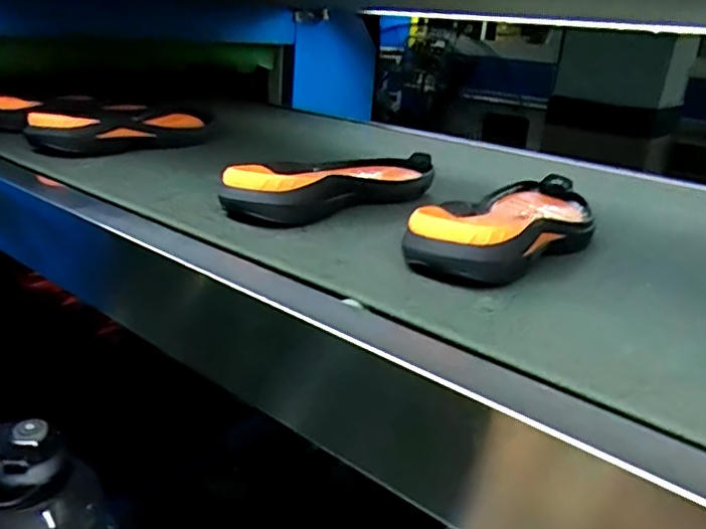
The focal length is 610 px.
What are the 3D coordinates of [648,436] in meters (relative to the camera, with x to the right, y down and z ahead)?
(0.156, 0.091, 0.320)

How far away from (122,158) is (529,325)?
0.613 m

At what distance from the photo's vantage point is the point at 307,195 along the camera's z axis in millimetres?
591

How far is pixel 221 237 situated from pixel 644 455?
381 millimetres

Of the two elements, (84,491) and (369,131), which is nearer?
(84,491)

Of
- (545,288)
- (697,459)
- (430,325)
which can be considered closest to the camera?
(697,459)

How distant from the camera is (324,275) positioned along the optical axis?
0.491 meters

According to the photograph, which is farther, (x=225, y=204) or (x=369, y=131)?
(x=369, y=131)

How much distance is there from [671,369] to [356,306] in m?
0.215

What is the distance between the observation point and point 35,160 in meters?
0.786

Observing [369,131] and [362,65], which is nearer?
[369,131]

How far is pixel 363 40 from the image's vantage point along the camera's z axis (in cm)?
142.9

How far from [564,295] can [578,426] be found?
191 millimetres

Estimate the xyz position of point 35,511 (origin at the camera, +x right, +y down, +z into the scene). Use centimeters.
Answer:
(-29.0, 22.6, 55.5)

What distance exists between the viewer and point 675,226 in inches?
25.96

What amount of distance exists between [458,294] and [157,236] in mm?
272

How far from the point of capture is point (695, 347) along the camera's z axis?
42.9cm

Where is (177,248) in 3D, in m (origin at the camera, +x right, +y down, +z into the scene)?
(-0.147, -0.013, 0.508)

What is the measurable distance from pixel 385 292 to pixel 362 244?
10.0cm

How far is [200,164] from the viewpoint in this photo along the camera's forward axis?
839mm

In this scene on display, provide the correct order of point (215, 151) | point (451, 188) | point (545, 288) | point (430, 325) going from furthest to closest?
point (215, 151) > point (451, 188) > point (545, 288) > point (430, 325)

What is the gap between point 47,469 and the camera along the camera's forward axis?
1.804 feet

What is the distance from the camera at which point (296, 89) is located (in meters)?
1.459
